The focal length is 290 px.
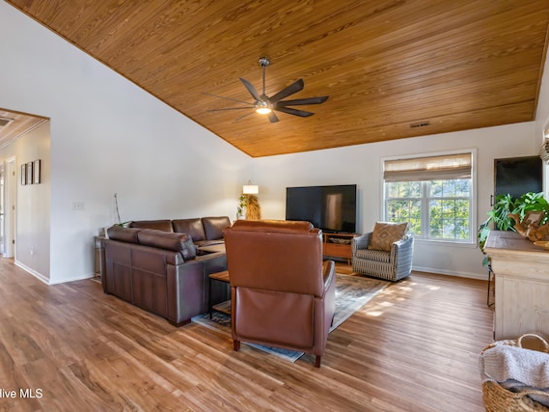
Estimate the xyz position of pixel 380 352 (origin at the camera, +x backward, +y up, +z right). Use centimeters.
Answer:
(-242, -123, 88)

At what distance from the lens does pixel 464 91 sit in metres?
3.93

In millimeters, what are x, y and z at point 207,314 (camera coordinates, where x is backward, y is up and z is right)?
(-3183, -1215, -753)

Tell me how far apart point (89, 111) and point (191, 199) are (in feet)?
8.23

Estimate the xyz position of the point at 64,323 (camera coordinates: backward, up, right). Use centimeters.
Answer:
(-284, -120, -215)

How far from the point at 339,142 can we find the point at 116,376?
536cm

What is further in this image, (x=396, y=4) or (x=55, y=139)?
(x=55, y=139)

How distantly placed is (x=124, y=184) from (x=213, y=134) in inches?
94.0

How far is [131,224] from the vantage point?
4.77m

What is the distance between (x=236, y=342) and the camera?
2398 millimetres

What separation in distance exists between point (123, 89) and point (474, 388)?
605 cm

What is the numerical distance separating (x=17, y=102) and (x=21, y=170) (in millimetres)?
1942

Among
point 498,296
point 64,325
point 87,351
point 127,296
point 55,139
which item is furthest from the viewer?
point 55,139

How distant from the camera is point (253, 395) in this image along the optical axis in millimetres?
1847

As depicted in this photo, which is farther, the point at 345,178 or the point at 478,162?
the point at 345,178

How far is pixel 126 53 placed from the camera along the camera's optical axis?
4.34 metres

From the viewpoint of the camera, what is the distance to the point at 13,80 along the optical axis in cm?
380

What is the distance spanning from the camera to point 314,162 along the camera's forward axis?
6612 millimetres

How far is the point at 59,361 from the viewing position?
217 centimetres

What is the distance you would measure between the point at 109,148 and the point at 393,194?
532cm

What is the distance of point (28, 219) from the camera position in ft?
16.3

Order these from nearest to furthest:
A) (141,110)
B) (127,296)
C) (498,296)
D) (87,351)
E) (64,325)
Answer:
(498,296), (87,351), (64,325), (127,296), (141,110)

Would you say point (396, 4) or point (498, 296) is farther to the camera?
point (396, 4)
